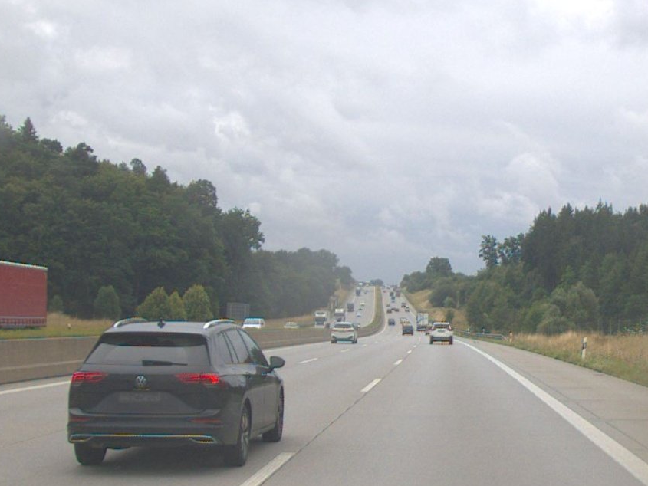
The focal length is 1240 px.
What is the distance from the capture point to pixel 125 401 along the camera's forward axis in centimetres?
1016

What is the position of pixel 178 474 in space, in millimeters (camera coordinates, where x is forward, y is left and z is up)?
(10811, 1247, -1906)

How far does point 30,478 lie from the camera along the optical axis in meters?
11.0

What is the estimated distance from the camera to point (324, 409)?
843 inches

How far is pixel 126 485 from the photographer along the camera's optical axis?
1098 centimetres

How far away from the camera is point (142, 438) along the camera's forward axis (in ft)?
33.1

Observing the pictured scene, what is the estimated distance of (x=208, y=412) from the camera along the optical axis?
35.4 ft

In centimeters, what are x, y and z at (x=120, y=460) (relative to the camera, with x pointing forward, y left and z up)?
(1006, 160, -165)

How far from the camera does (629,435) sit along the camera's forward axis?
651 inches

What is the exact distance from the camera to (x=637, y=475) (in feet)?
39.8

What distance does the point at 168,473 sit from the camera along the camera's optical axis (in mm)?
12448

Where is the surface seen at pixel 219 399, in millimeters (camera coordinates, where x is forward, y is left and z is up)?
(11158, 916, -1333)
